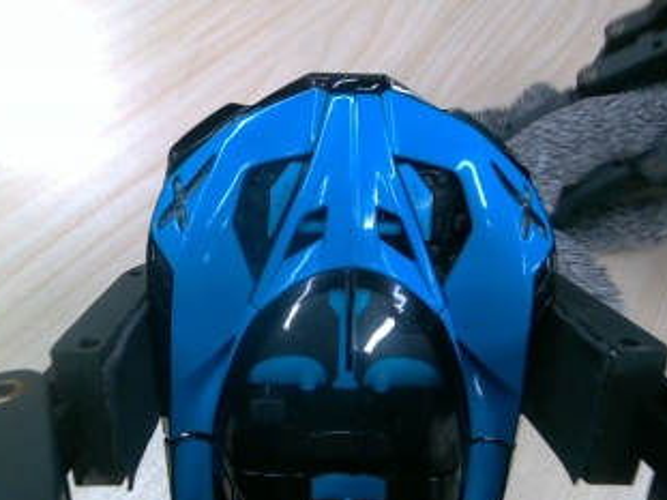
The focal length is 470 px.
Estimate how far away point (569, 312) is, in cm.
7.1
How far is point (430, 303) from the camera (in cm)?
6.7
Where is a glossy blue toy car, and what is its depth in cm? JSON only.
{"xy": [350, 250], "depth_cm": 6.6}
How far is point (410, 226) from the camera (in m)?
0.07
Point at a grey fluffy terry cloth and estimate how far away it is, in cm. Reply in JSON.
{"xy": [610, 127], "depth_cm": 18.2}
